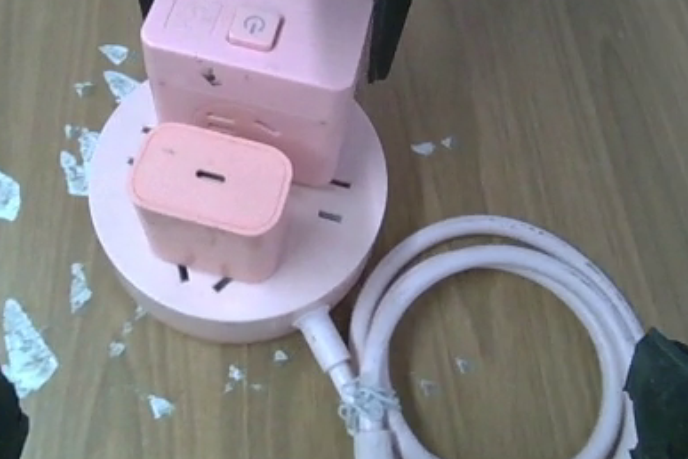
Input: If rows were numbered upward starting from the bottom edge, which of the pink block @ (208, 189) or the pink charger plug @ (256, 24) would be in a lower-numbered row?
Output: the pink block
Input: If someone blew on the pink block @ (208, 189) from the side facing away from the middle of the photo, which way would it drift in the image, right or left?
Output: right
